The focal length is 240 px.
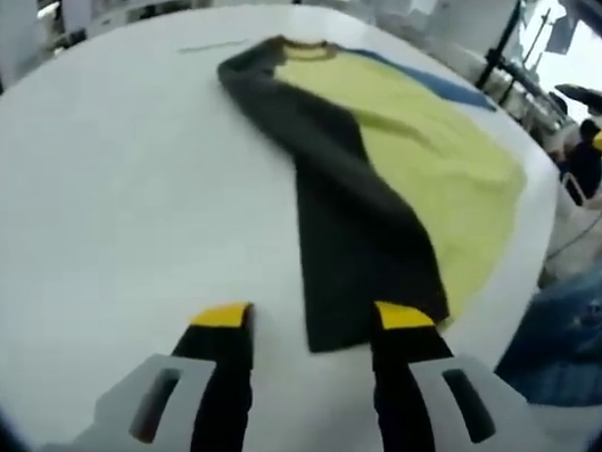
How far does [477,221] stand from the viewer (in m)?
0.187

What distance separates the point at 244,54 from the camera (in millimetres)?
256

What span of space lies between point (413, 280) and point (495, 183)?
7.70 inches

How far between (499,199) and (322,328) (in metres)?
0.247

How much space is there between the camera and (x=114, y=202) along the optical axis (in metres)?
0.146

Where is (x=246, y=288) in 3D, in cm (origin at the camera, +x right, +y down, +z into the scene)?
(-3.1, 3.6, 13.4)

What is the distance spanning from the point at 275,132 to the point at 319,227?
90mm

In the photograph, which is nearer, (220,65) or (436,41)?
(220,65)

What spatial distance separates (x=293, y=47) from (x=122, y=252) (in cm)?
39.5

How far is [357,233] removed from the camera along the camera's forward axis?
0.160m

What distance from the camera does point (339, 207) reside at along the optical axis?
16.9cm

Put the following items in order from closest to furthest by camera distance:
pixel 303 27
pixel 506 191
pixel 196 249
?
pixel 196 249 → pixel 506 191 → pixel 303 27

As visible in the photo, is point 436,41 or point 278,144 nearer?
point 278,144

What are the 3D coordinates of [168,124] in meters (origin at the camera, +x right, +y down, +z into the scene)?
(-0.132, -0.096, 0.198)

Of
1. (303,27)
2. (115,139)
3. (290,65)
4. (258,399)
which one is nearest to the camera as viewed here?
(258,399)

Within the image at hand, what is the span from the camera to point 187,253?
138 millimetres

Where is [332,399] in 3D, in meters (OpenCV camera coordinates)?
(0.016, 0.095, 0.106)

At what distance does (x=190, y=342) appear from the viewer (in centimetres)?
7.7

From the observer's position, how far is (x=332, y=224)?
0.531ft

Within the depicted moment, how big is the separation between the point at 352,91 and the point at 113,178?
28.8 cm

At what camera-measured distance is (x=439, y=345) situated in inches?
2.83

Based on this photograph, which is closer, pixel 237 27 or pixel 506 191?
pixel 506 191

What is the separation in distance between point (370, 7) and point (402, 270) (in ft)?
8.548
